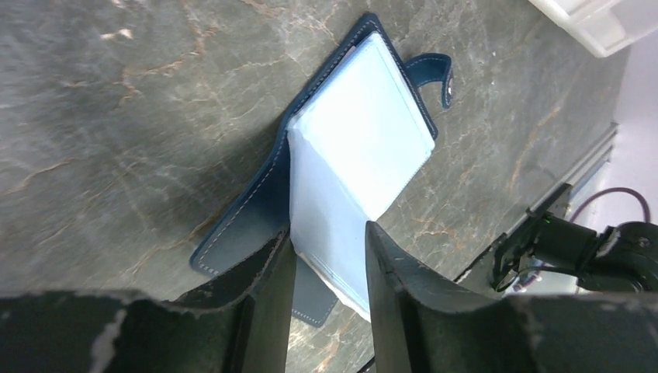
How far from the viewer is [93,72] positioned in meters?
0.115

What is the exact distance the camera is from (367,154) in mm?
199

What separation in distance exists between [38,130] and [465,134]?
26.8 cm

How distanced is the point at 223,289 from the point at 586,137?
58.9 cm

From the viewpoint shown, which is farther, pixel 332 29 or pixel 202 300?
pixel 332 29

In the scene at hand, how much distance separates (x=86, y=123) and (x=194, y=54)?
0.047 metres

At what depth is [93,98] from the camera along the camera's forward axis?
0.117m

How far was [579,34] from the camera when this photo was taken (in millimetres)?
277

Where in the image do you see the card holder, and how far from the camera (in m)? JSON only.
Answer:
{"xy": [360, 128], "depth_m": 0.189}

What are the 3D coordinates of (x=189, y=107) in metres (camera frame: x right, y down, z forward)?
(-0.060, -0.033, 0.138)

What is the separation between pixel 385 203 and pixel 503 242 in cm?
26.3

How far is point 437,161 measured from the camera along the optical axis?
0.265m

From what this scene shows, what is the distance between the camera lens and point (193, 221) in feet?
0.508

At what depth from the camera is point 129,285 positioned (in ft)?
0.477

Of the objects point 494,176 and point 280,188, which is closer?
point 280,188

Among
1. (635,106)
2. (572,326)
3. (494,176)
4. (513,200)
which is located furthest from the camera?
(635,106)

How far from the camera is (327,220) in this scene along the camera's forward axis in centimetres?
16.8

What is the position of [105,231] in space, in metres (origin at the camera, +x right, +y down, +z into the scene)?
(-0.092, 0.017, 0.133)
